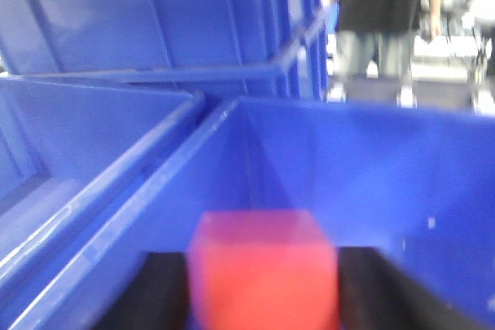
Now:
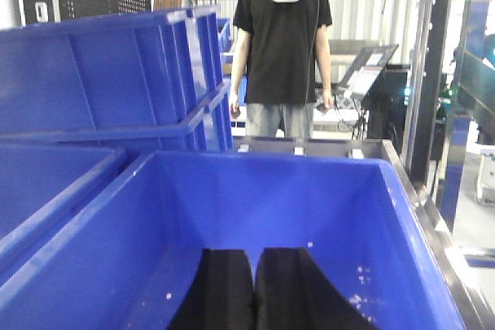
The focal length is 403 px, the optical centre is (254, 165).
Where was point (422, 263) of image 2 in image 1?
out of view
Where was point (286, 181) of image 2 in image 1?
[408, 141]
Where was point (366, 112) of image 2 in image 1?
[488, 40]
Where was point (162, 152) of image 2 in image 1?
[248, 99]
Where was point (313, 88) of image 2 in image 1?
[416, 12]
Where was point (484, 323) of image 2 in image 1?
out of view
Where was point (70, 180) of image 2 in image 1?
[144, 128]
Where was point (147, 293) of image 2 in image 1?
hidden
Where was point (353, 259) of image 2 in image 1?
[491, 247]
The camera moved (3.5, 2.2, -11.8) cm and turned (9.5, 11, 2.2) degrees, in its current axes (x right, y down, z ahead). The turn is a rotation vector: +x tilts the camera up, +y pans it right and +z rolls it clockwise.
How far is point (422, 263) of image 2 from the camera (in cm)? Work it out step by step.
Same point in image 1: out of view, so can't triangulate
Depth ≈ 34.5 cm
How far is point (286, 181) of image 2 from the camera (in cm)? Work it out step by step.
Same point in image 1: (408, 141)
Lens distortion: small
Without the rotation = (408, 141) rotated by (-9.5, -11, -2.2) degrees = (325, 204)
Parallax in x = 325 - 286 = 39 px
Pixels from centre = 325 - 254 = 71 px
Depth = (focal length × move right - pixels from centre × move ahead) / parallax = (403 × 3.5 - 71 × (-11.8)) / 39 = (1410.5 - (-837.8)) / 39 = 2248.3 / 39 = 57.6 cm
